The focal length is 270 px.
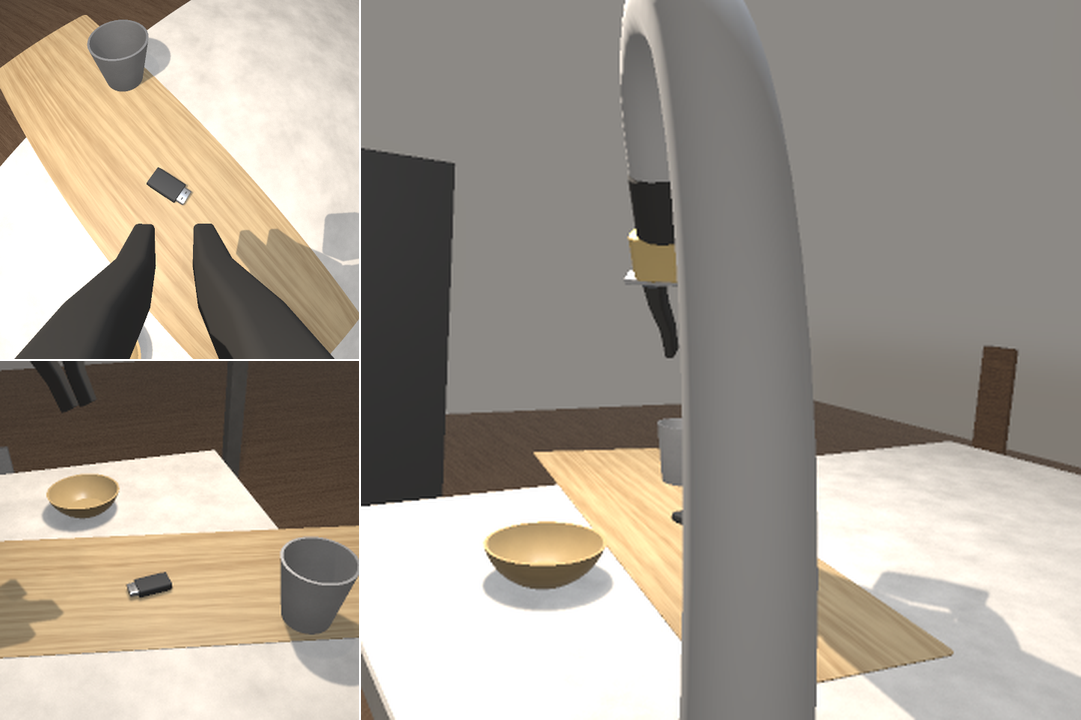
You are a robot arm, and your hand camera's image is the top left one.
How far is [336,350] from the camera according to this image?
277mm

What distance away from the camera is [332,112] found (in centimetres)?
38.3

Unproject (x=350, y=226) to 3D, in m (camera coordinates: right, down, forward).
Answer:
(0.247, 0.067, 0.329)

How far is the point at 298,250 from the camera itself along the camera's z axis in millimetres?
315

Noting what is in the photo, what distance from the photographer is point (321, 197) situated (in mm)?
339

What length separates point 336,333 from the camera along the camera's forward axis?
11.15 inches

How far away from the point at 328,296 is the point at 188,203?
23.1cm

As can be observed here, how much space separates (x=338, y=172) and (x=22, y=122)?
0.476m

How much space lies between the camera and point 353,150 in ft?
1.199

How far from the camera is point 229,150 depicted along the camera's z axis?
0.350 m

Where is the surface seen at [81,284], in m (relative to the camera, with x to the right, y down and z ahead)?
(-0.117, 0.125, 0.290)

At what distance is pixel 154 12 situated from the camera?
146.9cm

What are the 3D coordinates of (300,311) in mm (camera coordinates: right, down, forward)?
(157, 169, 292)

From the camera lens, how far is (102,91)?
1.200 feet
